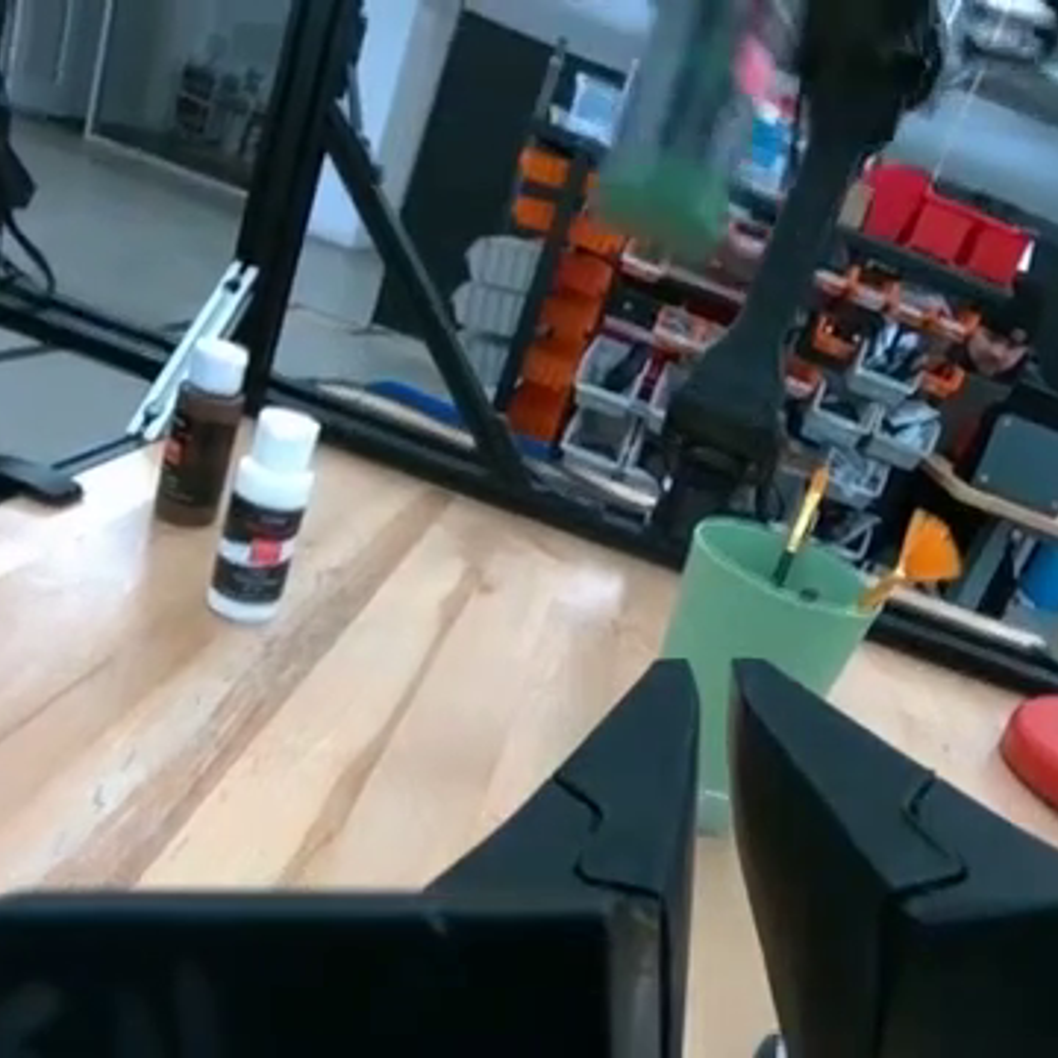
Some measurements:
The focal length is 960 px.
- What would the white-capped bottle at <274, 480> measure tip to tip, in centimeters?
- 10.3 cm.
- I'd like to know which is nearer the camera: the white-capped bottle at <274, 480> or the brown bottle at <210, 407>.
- The white-capped bottle.
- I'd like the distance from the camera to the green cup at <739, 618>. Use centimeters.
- 38.8 cm.
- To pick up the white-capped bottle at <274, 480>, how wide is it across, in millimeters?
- 33 mm.
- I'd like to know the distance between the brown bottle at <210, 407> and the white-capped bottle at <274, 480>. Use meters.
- 0.100 m.
